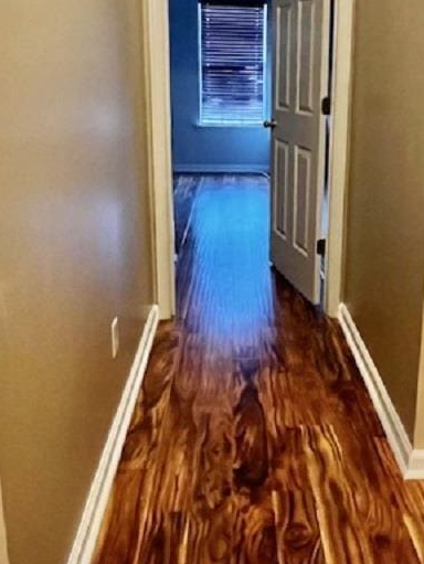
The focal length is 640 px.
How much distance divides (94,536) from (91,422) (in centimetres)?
31

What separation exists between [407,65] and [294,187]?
62.4 inches

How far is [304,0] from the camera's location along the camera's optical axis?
321cm

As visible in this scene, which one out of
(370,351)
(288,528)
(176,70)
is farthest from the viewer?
(176,70)

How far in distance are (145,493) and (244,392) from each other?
2.27 feet

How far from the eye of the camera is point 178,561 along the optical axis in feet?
6.03

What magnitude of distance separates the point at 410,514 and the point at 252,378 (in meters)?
0.96

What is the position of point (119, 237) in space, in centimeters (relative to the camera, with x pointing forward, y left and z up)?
(233, 33, 16)

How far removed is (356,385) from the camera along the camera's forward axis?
270 cm

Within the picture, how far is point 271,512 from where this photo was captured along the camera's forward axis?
200cm

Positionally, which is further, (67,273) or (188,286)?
(188,286)

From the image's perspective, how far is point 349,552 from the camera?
1835mm

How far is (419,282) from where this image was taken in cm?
198

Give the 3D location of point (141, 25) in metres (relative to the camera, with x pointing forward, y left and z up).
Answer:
(2.82, 0.32, 1.16)

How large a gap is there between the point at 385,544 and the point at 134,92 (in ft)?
6.27

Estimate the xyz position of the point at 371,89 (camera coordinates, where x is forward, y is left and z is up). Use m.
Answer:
(2.60, -0.67, 0.81)

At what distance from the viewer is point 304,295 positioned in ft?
11.8

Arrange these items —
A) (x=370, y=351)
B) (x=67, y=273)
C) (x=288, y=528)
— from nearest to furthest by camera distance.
1. (x=67, y=273)
2. (x=288, y=528)
3. (x=370, y=351)

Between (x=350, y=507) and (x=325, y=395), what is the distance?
67 cm

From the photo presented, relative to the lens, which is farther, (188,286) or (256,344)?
(188,286)

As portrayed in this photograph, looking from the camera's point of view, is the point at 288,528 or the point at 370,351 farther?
the point at 370,351

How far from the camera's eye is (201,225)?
5163 millimetres

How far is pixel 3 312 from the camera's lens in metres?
1.19
